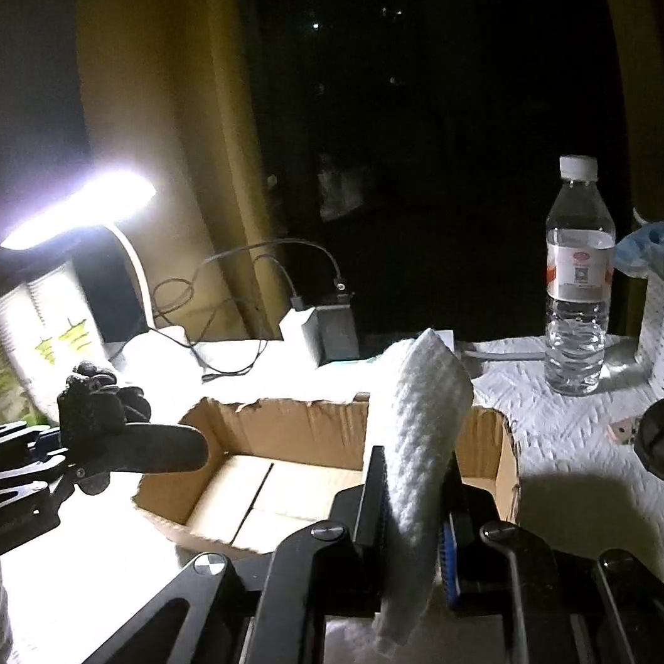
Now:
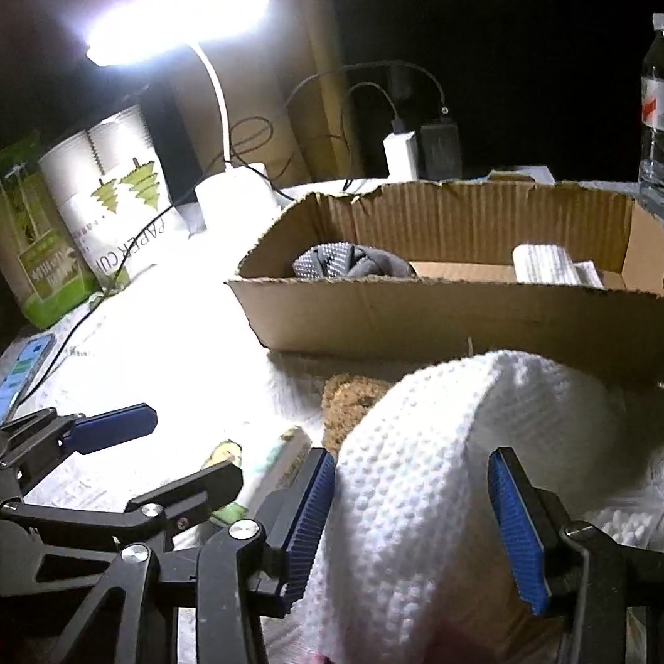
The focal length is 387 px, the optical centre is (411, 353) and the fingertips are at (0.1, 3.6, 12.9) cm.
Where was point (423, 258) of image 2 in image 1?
[304, 461]
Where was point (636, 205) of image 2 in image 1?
[508, 418]
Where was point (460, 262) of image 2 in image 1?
[334, 467]
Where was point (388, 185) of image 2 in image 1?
[266, 399]
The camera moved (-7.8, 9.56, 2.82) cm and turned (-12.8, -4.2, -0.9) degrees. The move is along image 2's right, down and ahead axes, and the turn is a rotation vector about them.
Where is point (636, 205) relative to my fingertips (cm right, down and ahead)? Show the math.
Match in image 1: (508, 418)
Lens distortion: too large to triangulate
Depth: about 22.6 cm
Right of the camera: about 16.0 cm
Down from the camera: about -10.5 cm
From the fingertips = (right, down, depth) - fingertips = (16.0, -10.5, 22.6) - (0.1, 3.6, 12.9) = (15.9, -14.1, 9.7) cm
Is that point where the fingertips would close? no
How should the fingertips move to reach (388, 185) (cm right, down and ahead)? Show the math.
Match in image 1: (266, 399)
Lens distortion: too large to triangulate
Depth: about 27.5 cm
Right of the camera: about -1.7 cm
Down from the camera: about -12.8 cm
From the fingertips = (right, down, depth) - fingertips = (-1.7, -12.8, 27.5) - (0.1, 3.6, 12.9) = (-1.8, -16.4, 14.6) cm
Is that point where the fingertips would close? no
